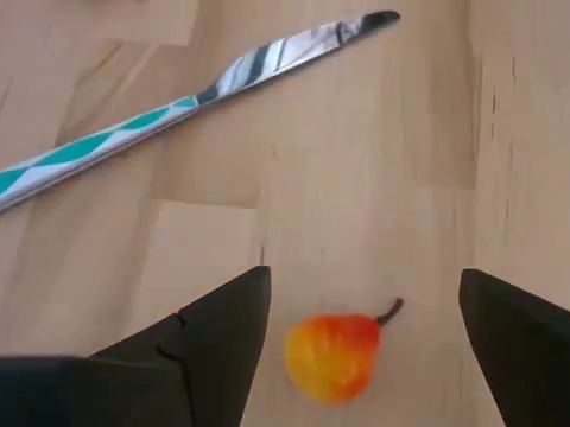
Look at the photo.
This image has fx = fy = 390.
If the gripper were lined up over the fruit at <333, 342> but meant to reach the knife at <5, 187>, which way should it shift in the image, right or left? left
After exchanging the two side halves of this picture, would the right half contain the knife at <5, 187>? yes
